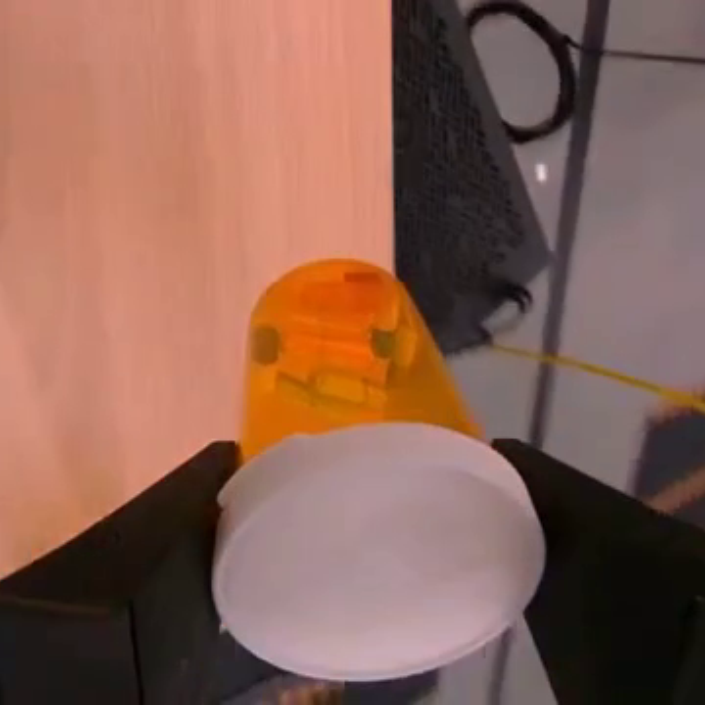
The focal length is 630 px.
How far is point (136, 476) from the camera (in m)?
0.205
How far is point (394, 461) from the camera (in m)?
0.078
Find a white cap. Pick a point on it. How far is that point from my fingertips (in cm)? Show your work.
Where the fingertips would meet: at (362, 463), depth ~ 10.9 cm
White cap: at (382, 547), depth ~ 8.2 cm
Forward = object depth - fingertip depth = 8.2 - 10.9 = -2.7 cm
Right of the fingertips ~ 0.0 cm
Down from the fingertips ~ 0.6 cm
Distance = sqrt(forward**2 + right**2 + down**2) = sqrt((-2.7)**2 + 0.0**2 + 0.6**2) = 2.8 cm
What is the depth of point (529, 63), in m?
1.231
